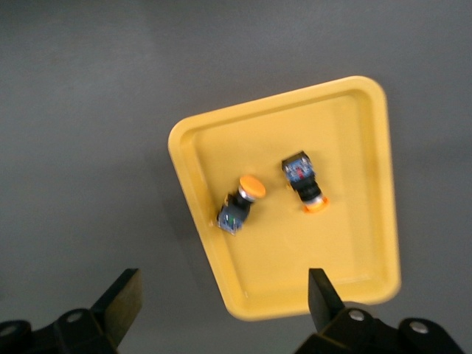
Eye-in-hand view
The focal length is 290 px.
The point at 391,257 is 22 mm above the tabletop.
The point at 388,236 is 22 mm above the tabletop.
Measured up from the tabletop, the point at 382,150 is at 25 mm.
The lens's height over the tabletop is 377 mm.
